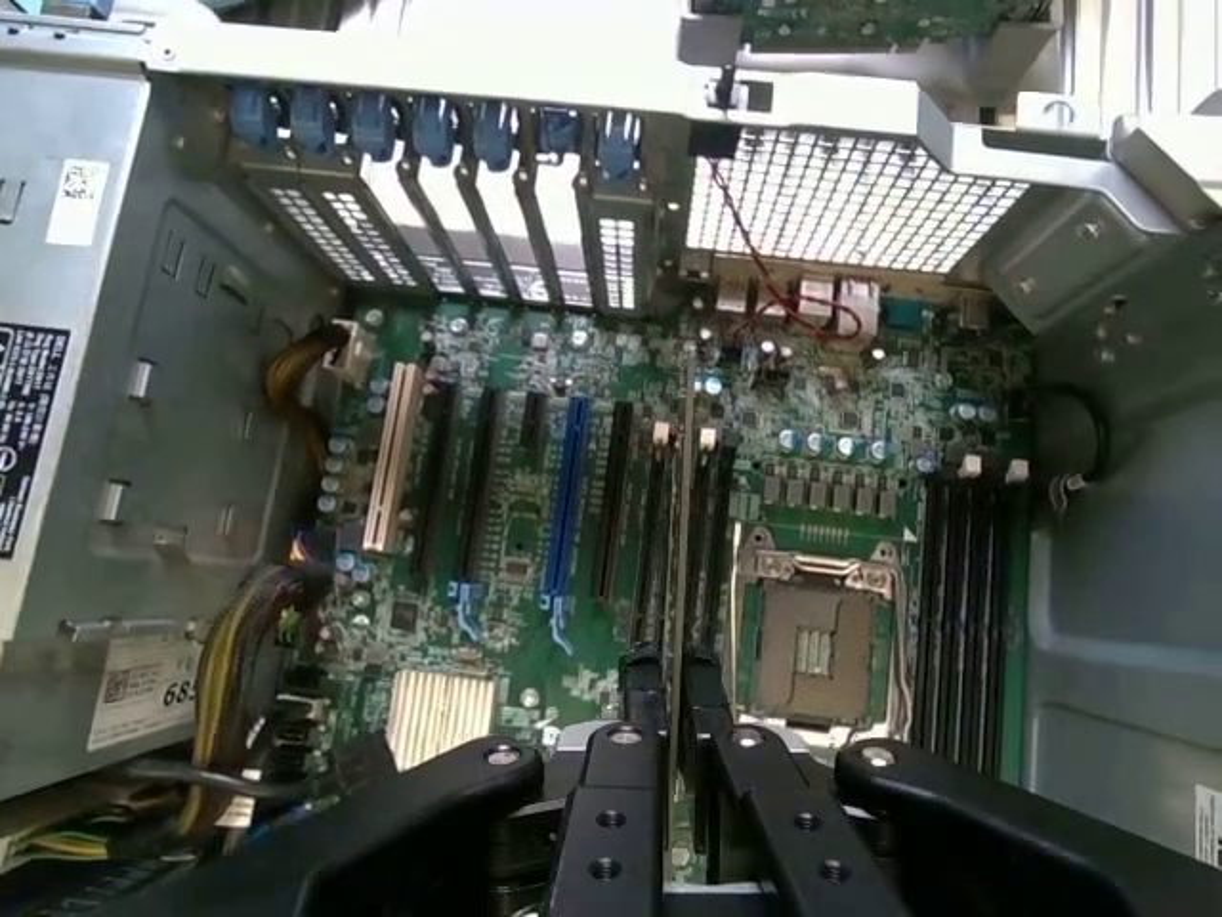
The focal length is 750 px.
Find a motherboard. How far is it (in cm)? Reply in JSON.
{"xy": [554, 491], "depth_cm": 34.4}
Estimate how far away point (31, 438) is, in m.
0.204
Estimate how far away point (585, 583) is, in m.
0.336
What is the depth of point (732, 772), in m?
0.099
